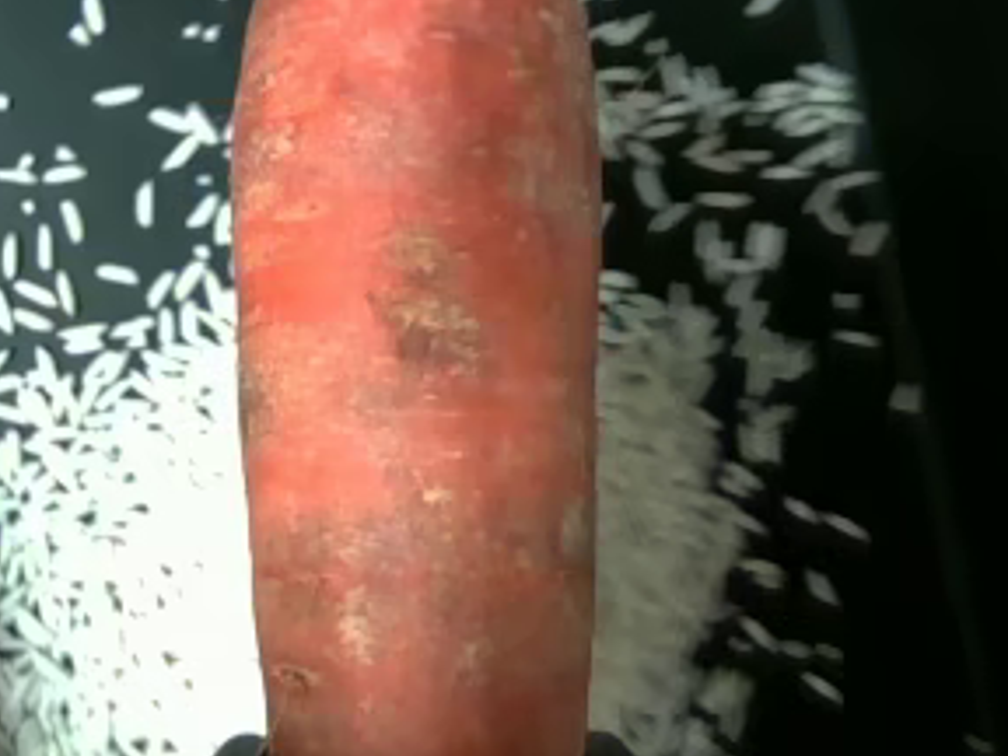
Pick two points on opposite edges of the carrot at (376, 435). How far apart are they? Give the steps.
Physical size ~ 2.5 cm
Opposite edges: (243, 435), (593, 435)
Size in the image = 593 - 243 = 350 px
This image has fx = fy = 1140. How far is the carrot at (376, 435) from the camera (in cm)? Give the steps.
Distance = focal length * physical size / size in the image = 1140 * 2.5 / 350 = 8.1 cm
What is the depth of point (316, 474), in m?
0.08
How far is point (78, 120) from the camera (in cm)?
16.3
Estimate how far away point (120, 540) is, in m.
0.17
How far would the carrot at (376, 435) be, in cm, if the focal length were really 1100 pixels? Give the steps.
Distance = focal length * physical size / size in the image = 1100 * 2.5 / 350 = 7.9 cm
